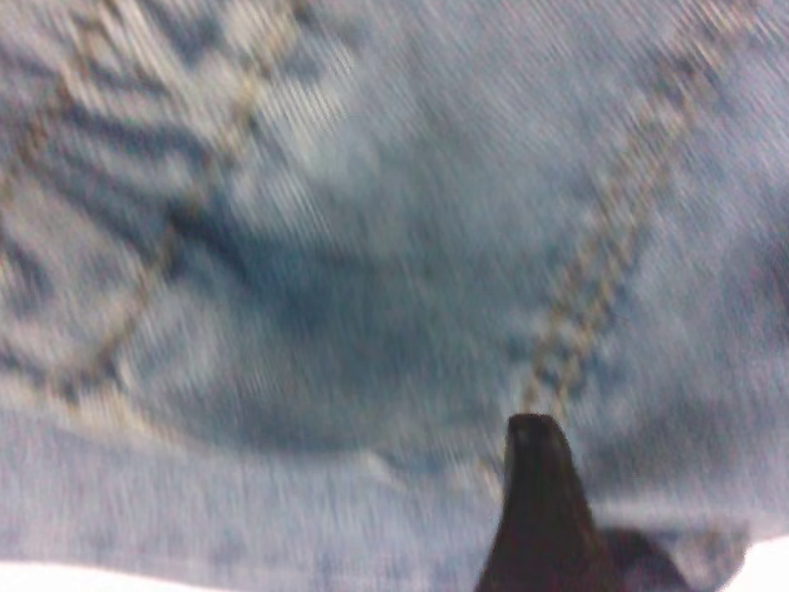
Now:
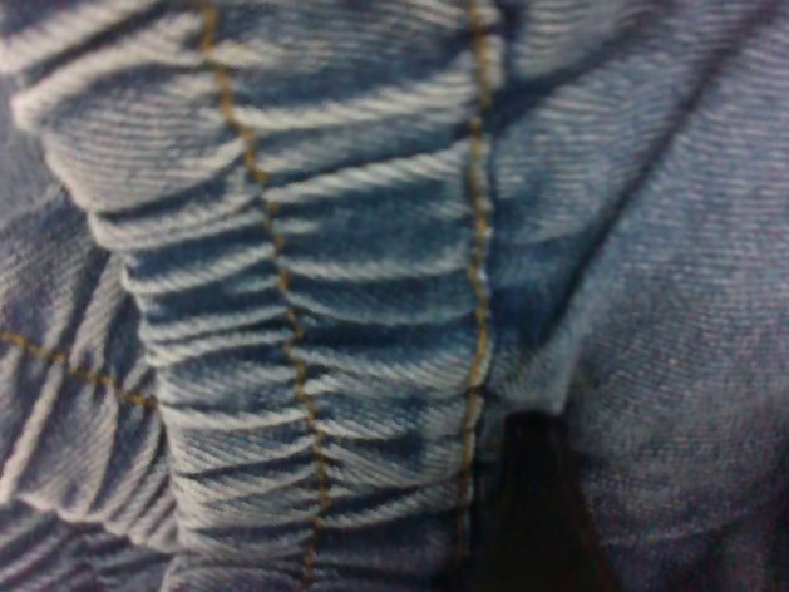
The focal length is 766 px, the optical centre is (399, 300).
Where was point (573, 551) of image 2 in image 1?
on the gripper
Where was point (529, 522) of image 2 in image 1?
on the gripper
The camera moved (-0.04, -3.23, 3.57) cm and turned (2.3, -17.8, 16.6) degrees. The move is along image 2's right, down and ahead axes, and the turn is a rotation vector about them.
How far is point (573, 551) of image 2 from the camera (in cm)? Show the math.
Match in image 1: it moves with the camera, so can't triangulate
Depth by eye ≈ 8.6 cm
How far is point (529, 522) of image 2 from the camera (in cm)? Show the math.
Match in image 1: it moves with the camera, so can't triangulate
Depth by eye ≈ 9.2 cm
